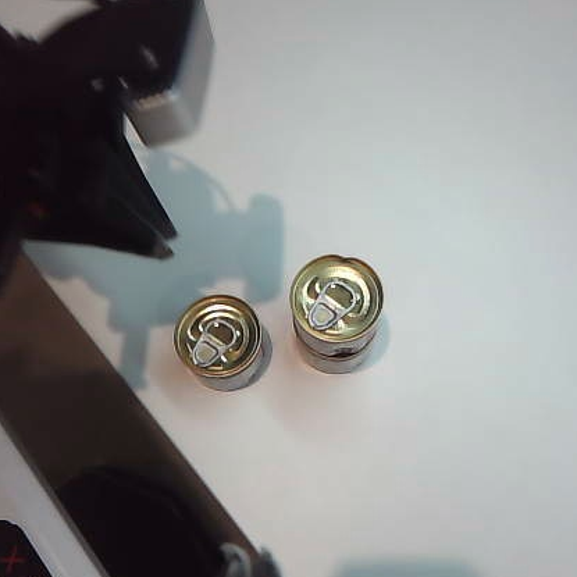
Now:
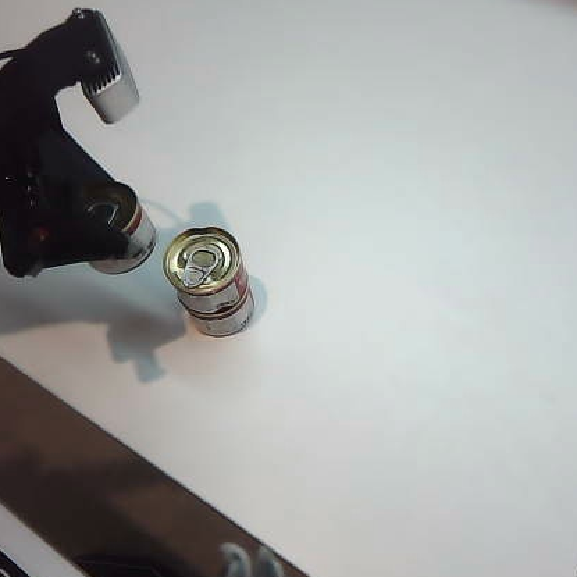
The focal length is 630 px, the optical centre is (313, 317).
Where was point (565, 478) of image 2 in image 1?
out of view
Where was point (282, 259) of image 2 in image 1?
[416, 295]
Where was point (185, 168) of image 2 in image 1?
[327, 149]
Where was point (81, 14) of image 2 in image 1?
moved
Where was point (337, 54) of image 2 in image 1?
[537, 47]
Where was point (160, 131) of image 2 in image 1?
[308, 93]
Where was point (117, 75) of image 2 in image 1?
moved
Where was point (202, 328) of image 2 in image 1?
[309, 362]
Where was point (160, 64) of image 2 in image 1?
[325, 6]
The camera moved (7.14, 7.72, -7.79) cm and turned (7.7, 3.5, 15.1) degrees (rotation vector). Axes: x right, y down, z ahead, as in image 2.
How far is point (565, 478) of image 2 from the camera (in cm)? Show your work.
In image 1: out of view, so can't triangulate
Depth by eye ≈ 42.5 cm
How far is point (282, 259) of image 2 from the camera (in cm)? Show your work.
In image 1: (416, 295)
Lens distortion: small
With the camera's turn undone = (416, 295) rotated by (-7.7, -3.5, -15.1) degrees = (379, 358)
Parallax in y = 358 - 259 = 99 px
Pixels from centre = 358 - 317 = 41 px
Depth = (focal length · move down - pixels from centre · move ahead) / parallax = (630 · 7.72 - 41 · (-7.79)) / 99 = (4863.6 - (-319.39)) / 99 = 5182.99 / 99 = 52.4 cm
